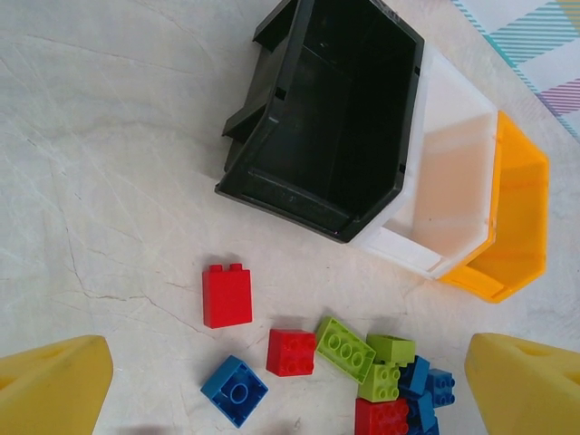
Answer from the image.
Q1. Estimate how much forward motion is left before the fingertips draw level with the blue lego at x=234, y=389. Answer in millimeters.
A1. 103 mm from the fingertips.

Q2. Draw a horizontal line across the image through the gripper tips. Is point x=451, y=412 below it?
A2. Yes.

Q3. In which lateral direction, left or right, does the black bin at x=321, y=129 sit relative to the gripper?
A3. From what I can see, right.

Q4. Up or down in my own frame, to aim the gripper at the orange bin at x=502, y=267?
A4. Go down.

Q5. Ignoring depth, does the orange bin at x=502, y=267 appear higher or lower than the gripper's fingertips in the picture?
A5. In the picture, the orange bin at x=502, y=267 appears higher than the gripper's fingertips.

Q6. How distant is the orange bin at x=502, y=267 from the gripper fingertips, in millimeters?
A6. Estimated at 409 mm.

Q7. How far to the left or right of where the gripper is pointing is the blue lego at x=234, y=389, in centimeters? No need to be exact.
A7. About 4 cm left, I think.

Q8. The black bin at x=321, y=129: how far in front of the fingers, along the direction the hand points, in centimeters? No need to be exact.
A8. Roughly 26 cm ahead of the tips.

